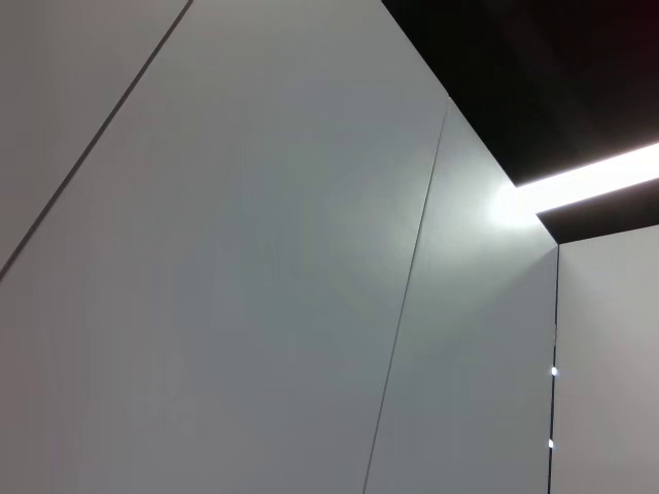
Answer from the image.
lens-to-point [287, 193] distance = 65.6 centimeters
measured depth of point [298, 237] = 65.3 centimeters
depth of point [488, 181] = 102.6 centimeters
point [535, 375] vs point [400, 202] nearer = Point [400, 202]
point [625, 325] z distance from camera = 101.1 centimeters
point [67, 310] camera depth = 45.7 centimeters
